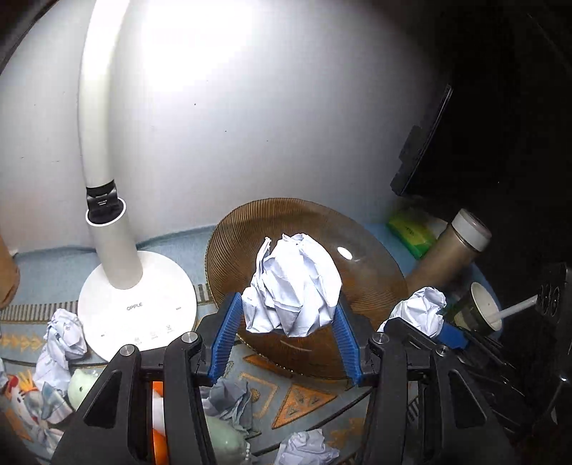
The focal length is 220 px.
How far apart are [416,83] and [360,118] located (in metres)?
0.160

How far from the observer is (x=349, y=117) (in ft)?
0.938

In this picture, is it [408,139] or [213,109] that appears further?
[408,139]

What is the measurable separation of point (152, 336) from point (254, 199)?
231 millimetres

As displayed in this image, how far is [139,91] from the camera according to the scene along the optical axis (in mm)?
149

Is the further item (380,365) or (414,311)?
(414,311)

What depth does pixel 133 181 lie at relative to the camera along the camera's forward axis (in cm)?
21.3

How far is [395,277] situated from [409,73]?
1.152 ft

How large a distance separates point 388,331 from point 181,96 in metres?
0.287

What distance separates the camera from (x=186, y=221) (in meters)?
0.294

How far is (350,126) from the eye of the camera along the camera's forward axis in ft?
0.981

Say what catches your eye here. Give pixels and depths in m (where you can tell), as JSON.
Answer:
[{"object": "crumpled white paper ball", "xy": [293, 283], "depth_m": 0.096}, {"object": "amber ribbed glass plate", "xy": [357, 229]}]

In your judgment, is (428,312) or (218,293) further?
(218,293)

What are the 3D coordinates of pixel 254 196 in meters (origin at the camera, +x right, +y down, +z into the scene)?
(-0.044, -0.061, 0.319)

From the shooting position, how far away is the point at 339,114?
0.276m

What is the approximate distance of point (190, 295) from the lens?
0.237 metres

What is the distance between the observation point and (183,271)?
0.257 m

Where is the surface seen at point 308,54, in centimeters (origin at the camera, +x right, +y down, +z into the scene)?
(3.0, -22.0, 19.3)
